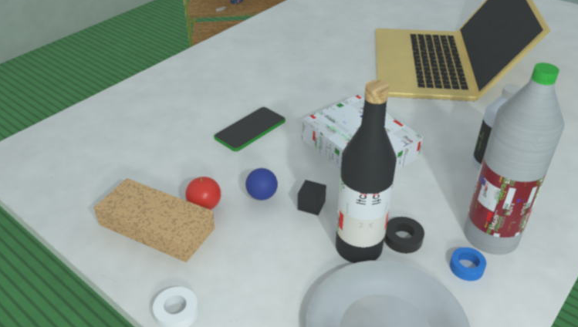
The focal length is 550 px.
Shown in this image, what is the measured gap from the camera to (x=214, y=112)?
1.175m

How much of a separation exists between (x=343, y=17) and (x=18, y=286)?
140.1 cm

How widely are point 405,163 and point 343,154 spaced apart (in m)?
0.306

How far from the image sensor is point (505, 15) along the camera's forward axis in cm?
125.3

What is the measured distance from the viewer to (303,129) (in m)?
1.080

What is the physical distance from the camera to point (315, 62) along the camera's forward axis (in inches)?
52.73

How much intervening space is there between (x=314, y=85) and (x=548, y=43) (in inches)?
25.19

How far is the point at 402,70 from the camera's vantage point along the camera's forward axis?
1.286 meters

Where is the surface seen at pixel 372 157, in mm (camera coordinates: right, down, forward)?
(111, -8, 730)

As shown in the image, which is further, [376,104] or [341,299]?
[341,299]

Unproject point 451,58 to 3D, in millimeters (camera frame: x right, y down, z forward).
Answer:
(393, -256, 1328)

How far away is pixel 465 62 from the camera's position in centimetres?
131.2

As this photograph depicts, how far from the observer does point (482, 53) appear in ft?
4.144

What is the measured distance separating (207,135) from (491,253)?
57.8 cm

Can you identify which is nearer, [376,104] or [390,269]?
[376,104]

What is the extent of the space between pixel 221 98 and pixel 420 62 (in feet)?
1.596

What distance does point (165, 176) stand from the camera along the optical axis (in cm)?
101.5

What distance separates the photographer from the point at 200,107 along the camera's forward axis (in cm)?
119.1

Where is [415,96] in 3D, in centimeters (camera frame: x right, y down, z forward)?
(28.0, -14.9, 121.0)

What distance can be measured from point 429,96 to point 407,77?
8.3 cm

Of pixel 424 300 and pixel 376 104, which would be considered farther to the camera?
pixel 424 300
